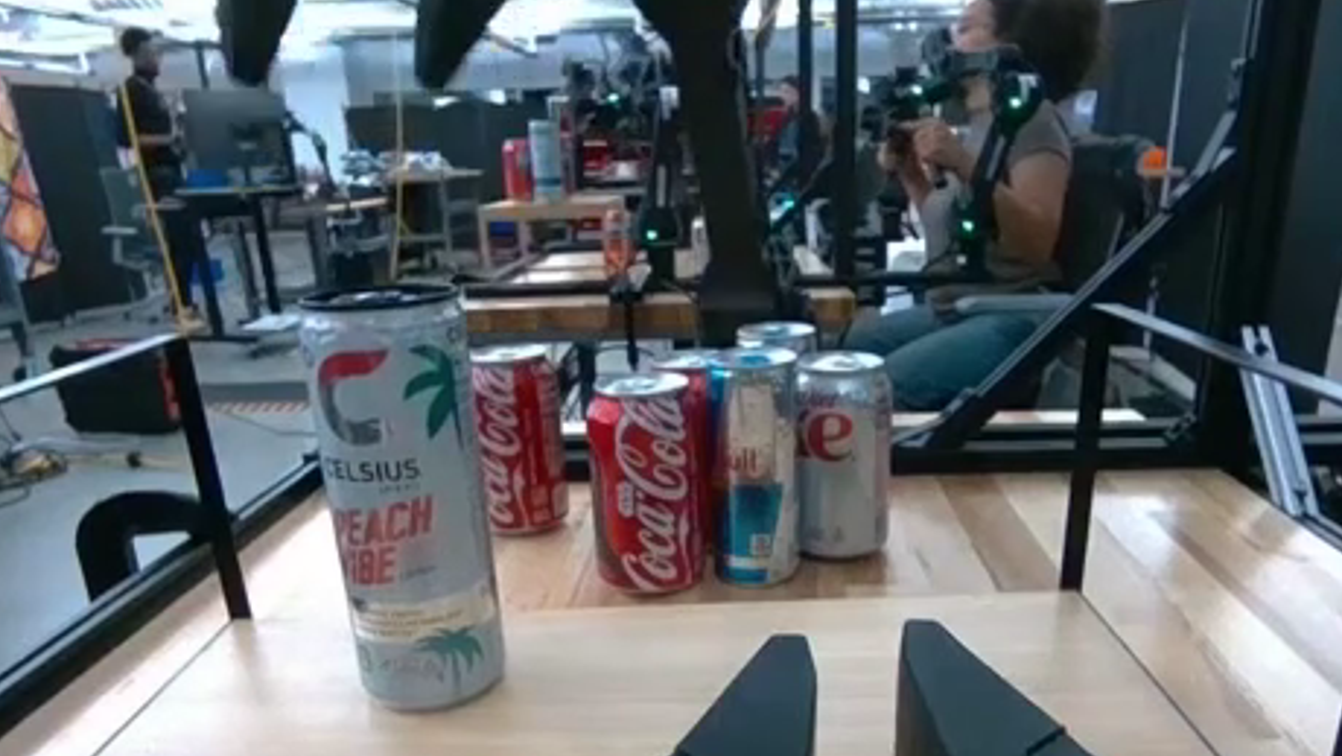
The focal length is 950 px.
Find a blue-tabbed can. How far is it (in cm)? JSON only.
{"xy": [754, 375], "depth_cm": 53.6}
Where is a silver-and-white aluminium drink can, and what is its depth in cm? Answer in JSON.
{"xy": [383, 334], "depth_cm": 33.1}
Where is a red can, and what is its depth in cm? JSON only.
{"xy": [643, 439], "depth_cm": 53.1}
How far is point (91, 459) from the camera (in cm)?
385.5
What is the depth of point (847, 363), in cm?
57.6
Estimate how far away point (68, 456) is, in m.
3.82
